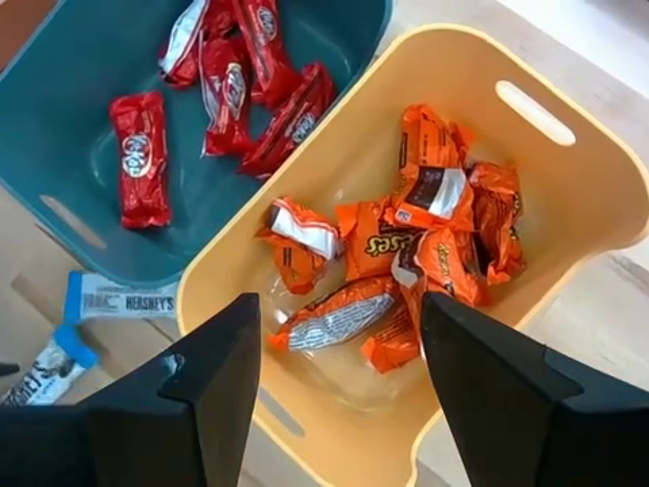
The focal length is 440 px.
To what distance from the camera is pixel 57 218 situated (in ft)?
0.72

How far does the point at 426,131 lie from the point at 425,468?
0.667 ft

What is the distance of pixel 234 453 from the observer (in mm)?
79

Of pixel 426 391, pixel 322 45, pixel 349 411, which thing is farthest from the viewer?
pixel 322 45

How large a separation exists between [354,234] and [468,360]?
174 millimetres

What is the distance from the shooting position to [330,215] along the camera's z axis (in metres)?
0.27

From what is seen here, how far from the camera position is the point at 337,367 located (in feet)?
0.88

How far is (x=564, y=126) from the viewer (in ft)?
0.70

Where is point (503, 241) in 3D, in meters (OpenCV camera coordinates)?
(0.098, -0.001, 0.244)

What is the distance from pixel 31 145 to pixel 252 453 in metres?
0.23

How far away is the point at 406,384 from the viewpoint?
26.0cm

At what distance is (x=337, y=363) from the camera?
0.882ft

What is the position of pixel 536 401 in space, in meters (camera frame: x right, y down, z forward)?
(0.031, 0.023, 0.065)

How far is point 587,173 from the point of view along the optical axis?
215mm

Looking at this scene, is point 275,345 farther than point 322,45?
No

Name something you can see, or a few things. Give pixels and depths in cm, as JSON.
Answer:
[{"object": "yellow-orange bin", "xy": [584, 150], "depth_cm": 21.1}, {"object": "teal bin", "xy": [45, 177], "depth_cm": 24.5}]

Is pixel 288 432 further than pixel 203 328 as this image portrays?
Yes

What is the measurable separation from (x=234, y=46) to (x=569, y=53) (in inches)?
8.39
